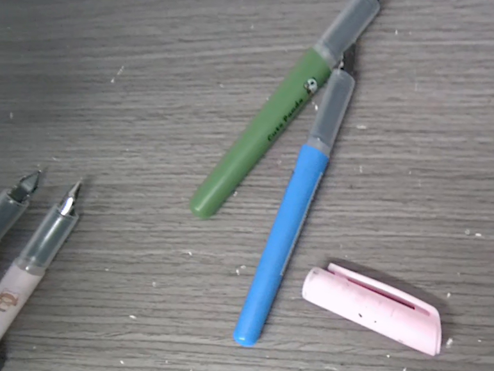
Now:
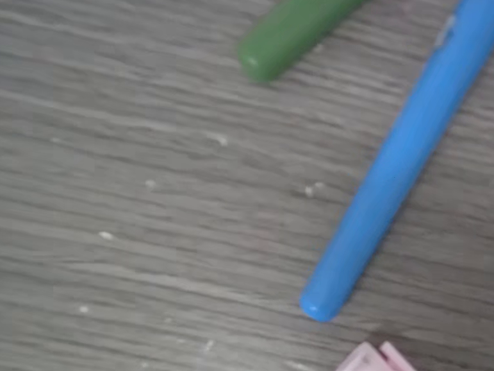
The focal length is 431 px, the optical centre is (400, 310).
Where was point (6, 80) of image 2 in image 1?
[84, 243]
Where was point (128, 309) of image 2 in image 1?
[145, 359]
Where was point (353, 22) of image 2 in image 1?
[252, 175]
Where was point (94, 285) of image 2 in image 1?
[127, 348]
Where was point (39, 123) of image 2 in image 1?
[99, 262]
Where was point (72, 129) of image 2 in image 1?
[114, 262]
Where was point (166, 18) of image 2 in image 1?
[158, 195]
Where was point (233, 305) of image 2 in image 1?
[201, 347]
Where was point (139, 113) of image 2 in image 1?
[147, 247]
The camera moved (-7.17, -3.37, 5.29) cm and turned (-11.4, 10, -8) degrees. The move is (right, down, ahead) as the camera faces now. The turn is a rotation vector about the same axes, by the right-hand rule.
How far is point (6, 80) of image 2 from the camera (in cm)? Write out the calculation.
Same point in image 1: (84, 243)
Lens distortion: small, but non-square pixels can throw off triangulation
Depth by eye ≈ 10.6 cm
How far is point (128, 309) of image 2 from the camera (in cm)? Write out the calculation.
Same point in image 1: (145, 359)
Lens distortion: small
With the camera's turn undone = (145, 359) rotated by (11.4, -10, 8) degrees = (30, 227)
Parallax in x = 30 - 128 = -98 px
Pixels from centre = 30 - 400 = -370 px
Depth = (focal length · move right - pixels from centre · move ahead) / parallax = (431 · (-7.17) - (-370) · 5.29) / (-98) = (-3090.27 - (-1957.3)) / (-98) = -1132.97 / (-98) = 11.6 cm
